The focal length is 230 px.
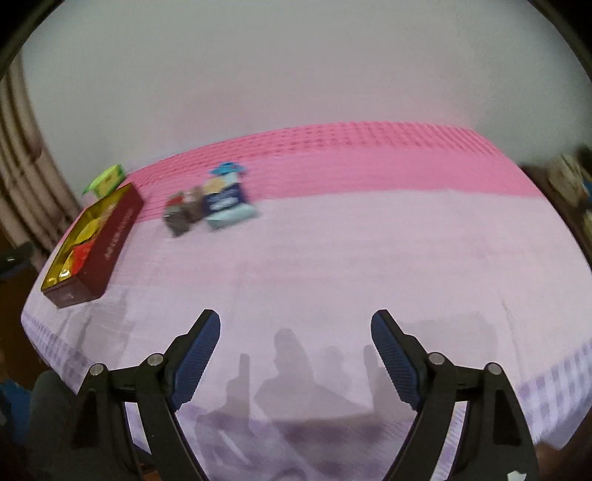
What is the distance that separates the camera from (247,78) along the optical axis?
39.1 cm

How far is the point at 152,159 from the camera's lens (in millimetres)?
556

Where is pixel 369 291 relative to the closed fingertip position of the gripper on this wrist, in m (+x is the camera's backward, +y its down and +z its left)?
(-0.048, -0.005, -0.060)

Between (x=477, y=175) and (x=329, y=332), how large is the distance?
1.073 feet

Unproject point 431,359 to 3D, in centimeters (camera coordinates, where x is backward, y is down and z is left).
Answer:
(-6.5, 3.9, -5.0)

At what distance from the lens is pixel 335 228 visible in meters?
0.230

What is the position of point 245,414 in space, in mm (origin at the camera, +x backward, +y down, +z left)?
(-128, 114, 34)

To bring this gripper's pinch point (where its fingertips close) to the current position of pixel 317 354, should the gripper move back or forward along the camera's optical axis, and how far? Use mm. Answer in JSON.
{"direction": "forward", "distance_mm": 22}

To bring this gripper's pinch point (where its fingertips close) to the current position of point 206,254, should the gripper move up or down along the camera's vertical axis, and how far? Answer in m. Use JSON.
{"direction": "up", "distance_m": 0.034}

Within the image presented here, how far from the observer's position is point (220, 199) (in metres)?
0.276

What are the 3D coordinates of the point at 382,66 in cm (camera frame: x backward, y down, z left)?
(-33.9, -39.4, -18.9)

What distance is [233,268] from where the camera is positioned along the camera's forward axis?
22.0 cm

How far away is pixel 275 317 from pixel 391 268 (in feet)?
0.354

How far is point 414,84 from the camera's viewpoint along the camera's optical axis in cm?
35.0

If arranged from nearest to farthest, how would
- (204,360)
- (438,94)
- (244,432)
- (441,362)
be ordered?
(441,362)
(204,360)
(244,432)
(438,94)

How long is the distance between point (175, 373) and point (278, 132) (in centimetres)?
49.8

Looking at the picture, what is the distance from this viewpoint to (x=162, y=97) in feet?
1.354

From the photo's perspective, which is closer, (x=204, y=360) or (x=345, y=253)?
(x=204, y=360)

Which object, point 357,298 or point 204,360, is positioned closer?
point 204,360

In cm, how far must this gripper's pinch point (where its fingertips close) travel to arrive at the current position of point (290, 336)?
4.5

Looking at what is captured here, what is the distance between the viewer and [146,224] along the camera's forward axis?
317 millimetres

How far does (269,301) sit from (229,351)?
5.4 centimetres

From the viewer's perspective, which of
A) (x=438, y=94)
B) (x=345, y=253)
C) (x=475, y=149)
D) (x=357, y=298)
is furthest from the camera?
(x=438, y=94)

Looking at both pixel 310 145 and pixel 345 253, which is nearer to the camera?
pixel 345 253

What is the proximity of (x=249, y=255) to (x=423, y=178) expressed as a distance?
0.247 m

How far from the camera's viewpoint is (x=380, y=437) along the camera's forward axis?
0.335 ft

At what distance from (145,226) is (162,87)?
1.290 feet
